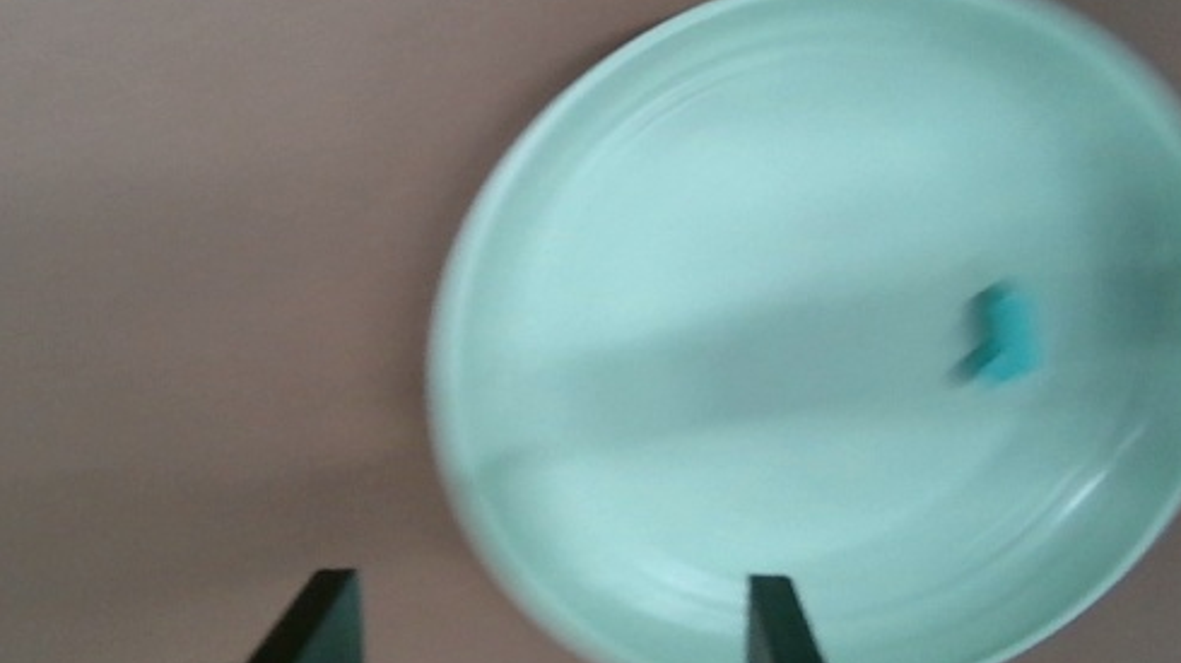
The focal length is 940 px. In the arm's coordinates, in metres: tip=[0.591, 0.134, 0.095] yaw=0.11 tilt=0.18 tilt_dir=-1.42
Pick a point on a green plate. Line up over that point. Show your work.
Green plate: at (567, 415)
Going straight down, the gripper lands at: (574, 399)
Gap right in the image ≈ -0.002 m
Gap up in the image ≈ -0.005 m
Image right, in the arm's axes = (cos(yaw), sin(yaw)) = (cos(0.11), sin(0.11)) = (0.994, 0.110)
Image up, in the arm's axes = (-sin(yaw), cos(yaw)) = (-0.110, 0.994)
Move = gap right × image right + gap up × image up = -0.002 × (0.994, 0.110) + (-0.005) × (-0.110, 0.994) = (-0.001, -0.005) m
New position = tip + move = (0.591, 0.134) + (-0.001, -0.005) = (0.590, 0.129) m
Distance to move = √((-0.001)² + (-0.005)²) = 0.005 m
Lined up before the move (within 0.02 m)? 0.005 < 0.02, so yes
